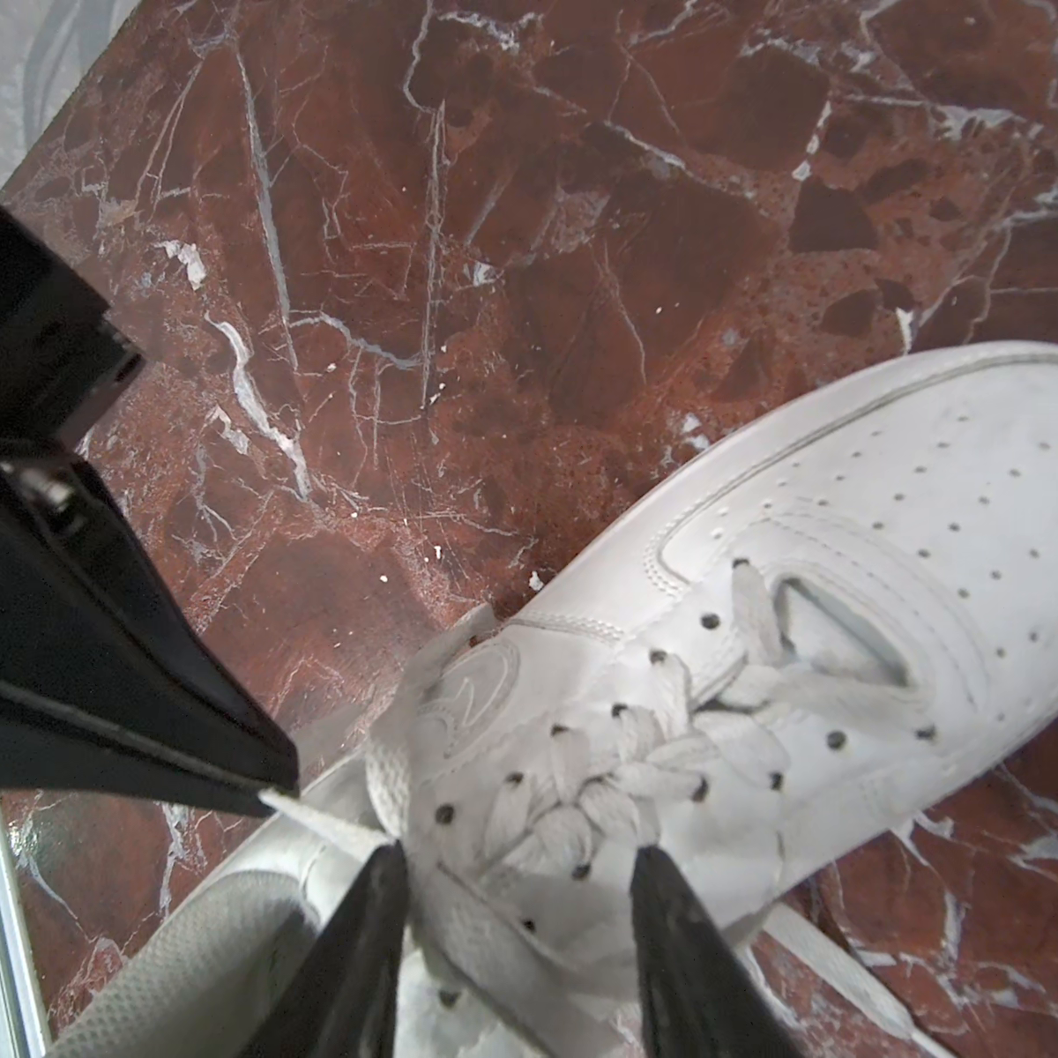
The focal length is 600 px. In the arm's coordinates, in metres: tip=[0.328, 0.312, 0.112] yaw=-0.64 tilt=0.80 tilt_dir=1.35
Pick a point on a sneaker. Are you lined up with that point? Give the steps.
Sneaker: at (854, 604)
Where the gripper would land, going straight down: (528, 859)
Error right in the image ≈ 0.058 m
Error up in the image ≈ 0.041 m
Image right, in the arm's axes = (cos(yaw), sin(yaw)) = (cos(-0.64), sin(-0.64)) = (0.802, -0.597)
Image up, in the arm's axes = (-sin(yaw), cos(yaw)) = (0.597, 0.802)
Move = error right × image right + error up × image up = 0.058 × (0.802, -0.597) + 0.041 × (0.597, 0.802) = (0.071, -0.002) m
New position = tip + move = (0.328, 0.312) + (0.071, -0.002) = (0.399, 0.310) m
Distance to move = √(0.071² + (-0.002)²) = 0.071 m
Lined up (within 0.02 m)? 0.071 ≥ 0.02, so no
